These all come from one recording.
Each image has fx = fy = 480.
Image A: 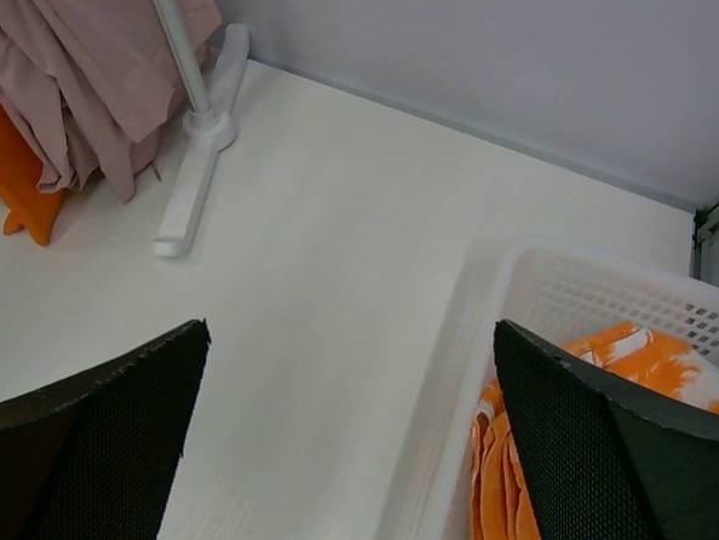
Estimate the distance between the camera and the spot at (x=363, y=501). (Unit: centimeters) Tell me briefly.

It's roughly 39.8 centimetres from the lens.

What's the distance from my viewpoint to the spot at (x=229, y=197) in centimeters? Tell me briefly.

Around 54.1 centimetres.

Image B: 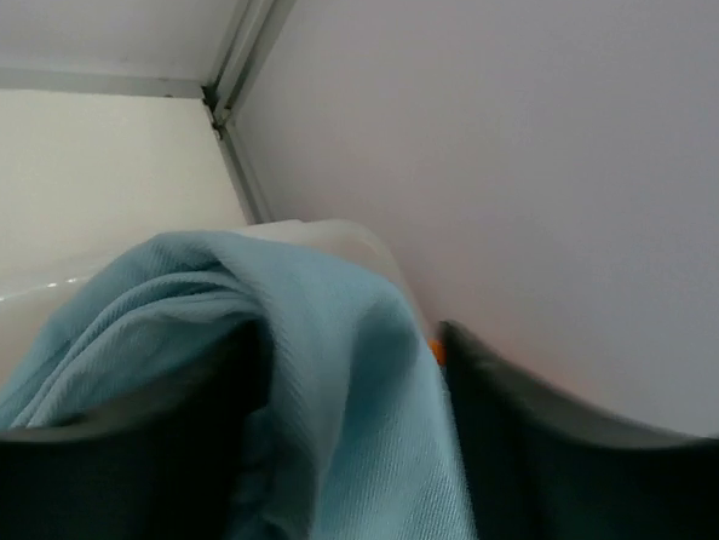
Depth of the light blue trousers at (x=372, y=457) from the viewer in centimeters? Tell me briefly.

Looks like 14.2 centimetres.

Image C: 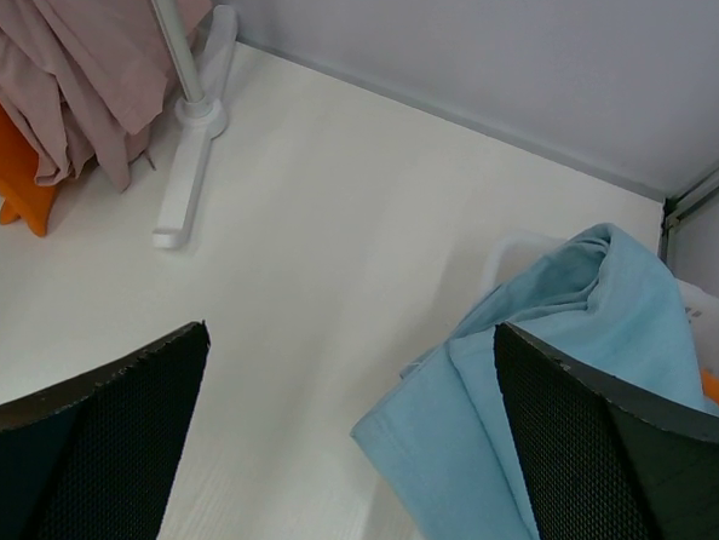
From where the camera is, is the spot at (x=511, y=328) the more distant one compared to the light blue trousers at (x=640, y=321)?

No.

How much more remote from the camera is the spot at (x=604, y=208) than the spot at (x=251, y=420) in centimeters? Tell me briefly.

Estimated 15.2 centimetres.

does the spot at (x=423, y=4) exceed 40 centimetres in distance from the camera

Yes.

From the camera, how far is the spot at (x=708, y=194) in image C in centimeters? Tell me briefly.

Estimated at 59.4 centimetres.

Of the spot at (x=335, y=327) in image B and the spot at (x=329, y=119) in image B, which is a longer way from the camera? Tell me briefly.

The spot at (x=329, y=119) in image B, I'd say.

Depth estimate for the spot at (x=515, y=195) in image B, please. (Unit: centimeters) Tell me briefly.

27.4 centimetres.

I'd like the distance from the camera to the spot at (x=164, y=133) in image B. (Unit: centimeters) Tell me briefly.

Roughly 41.1 centimetres from the viewpoint.

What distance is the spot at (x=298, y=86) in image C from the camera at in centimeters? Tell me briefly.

It's roughly 63.1 centimetres from the lens.

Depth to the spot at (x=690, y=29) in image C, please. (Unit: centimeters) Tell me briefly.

About 46.2 centimetres.

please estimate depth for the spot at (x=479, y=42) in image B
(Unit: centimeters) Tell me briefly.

Roughly 27.3 centimetres.

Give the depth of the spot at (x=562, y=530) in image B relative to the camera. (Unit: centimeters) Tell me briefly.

Looks like 6.6 centimetres.

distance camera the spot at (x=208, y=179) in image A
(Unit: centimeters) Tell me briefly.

That's 54.4 centimetres.

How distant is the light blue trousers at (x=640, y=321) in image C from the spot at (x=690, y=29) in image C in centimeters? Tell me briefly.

About 33.3 centimetres.

